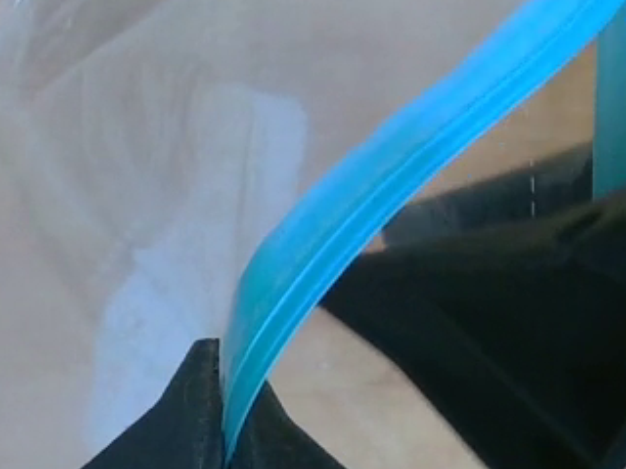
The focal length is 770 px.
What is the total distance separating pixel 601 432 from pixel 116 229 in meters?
0.248

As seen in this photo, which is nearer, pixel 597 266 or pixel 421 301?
pixel 597 266

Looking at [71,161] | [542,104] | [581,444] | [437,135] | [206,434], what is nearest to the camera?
[206,434]

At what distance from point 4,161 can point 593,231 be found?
0.887 ft

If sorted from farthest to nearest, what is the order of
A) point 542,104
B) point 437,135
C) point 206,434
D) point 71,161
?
1. point 542,104
2. point 71,161
3. point 437,135
4. point 206,434

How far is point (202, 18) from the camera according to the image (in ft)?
1.199

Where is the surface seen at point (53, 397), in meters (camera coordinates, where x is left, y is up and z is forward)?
(0.117, -0.074, 0.331)

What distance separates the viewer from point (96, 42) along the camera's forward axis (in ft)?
1.139

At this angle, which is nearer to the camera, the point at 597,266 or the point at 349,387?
the point at 597,266

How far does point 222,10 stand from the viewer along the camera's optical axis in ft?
1.211

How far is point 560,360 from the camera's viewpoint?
0.491 ft

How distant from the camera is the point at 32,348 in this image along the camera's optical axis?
1.083 feet

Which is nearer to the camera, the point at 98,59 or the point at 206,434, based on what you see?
the point at 206,434

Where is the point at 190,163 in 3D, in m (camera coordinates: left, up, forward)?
(0.058, 0.033, 0.356)

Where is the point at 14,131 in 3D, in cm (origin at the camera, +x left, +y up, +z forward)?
(13.3, 4.6, 33.0)

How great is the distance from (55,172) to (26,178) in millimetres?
13

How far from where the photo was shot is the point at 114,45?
350mm

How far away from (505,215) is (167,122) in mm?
213

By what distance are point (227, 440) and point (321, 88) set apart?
0.300 meters

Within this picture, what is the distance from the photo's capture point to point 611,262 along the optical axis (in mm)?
131

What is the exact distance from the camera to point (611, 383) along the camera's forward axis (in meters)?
0.144

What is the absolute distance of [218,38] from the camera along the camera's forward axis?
0.367 meters

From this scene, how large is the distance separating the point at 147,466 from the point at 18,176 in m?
0.275
